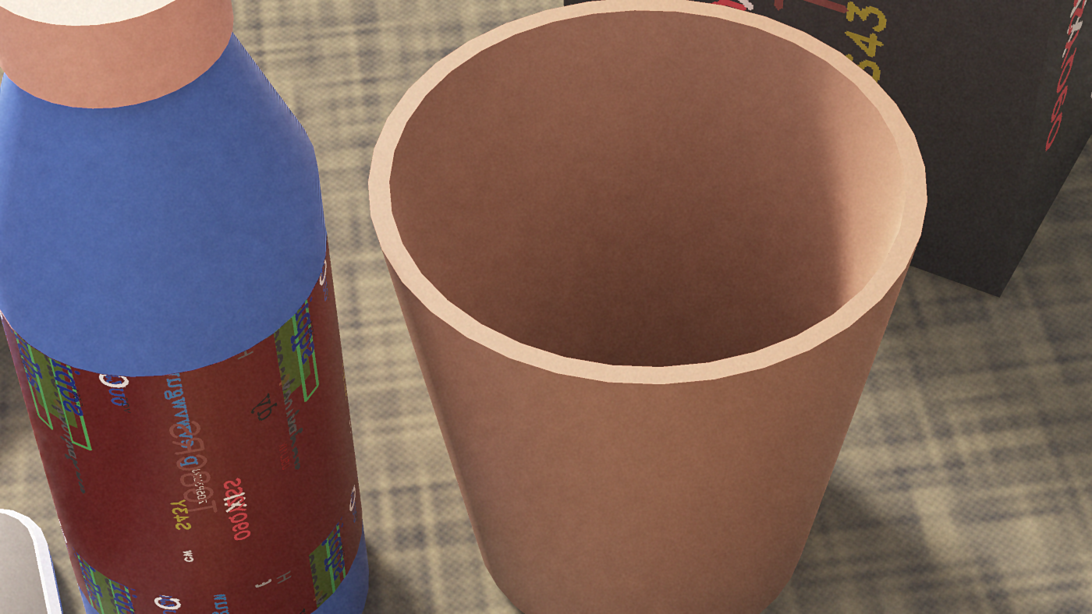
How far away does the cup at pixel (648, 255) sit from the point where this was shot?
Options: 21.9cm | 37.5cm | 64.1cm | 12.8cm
37.5cm
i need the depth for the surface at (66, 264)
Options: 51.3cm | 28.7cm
28.7cm
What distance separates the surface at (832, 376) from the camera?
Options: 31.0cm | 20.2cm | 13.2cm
31.0cm
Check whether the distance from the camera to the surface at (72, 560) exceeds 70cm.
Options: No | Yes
No
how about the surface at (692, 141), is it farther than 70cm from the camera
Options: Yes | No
No
